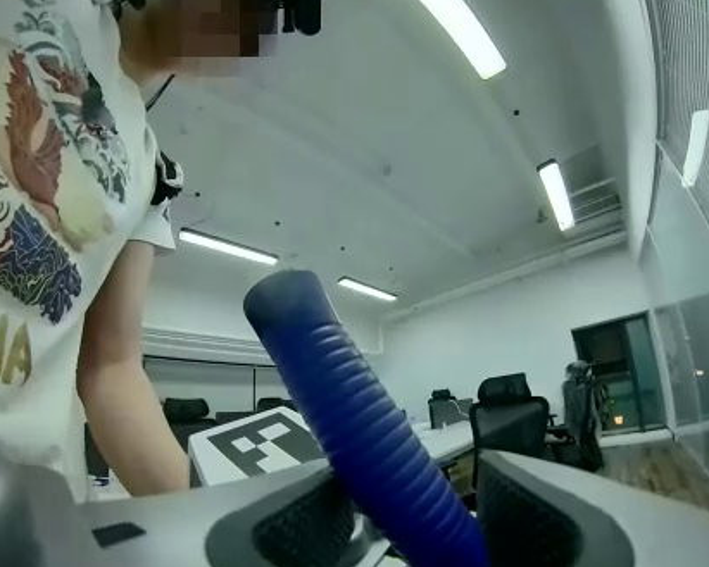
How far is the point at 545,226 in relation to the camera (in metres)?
3.53

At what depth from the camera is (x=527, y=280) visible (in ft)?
12.44

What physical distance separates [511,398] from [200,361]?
14.477 feet

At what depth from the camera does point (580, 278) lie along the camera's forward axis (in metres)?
3.11

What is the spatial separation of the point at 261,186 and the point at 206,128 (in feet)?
3.11

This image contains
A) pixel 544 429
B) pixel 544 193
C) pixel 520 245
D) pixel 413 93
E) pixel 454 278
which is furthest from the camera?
pixel 454 278

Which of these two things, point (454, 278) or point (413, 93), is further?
point (454, 278)

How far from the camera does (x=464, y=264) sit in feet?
15.44

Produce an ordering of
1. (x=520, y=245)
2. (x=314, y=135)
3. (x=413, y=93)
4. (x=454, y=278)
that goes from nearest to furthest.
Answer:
(x=413, y=93)
(x=314, y=135)
(x=520, y=245)
(x=454, y=278)

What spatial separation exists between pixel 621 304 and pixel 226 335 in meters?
6.16

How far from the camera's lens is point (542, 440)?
1.01 meters

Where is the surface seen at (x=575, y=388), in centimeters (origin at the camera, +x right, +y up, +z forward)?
(226.6, -103.8, 193.8)

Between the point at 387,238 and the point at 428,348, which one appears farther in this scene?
the point at 428,348

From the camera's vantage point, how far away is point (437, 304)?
505.4 centimetres

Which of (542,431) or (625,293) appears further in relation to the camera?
(625,293)

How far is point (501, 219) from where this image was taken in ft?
12.05

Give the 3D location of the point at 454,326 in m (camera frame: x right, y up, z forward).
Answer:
(1.873, -0.790, 4.620)

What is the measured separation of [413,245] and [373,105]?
2422 mm

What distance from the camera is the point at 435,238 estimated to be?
4.19 meters

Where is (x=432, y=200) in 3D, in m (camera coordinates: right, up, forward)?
(1.024, 1.167, 3.481)

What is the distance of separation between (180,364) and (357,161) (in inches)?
154.45

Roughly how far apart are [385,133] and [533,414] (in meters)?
2.87

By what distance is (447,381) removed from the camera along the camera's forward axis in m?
4.41
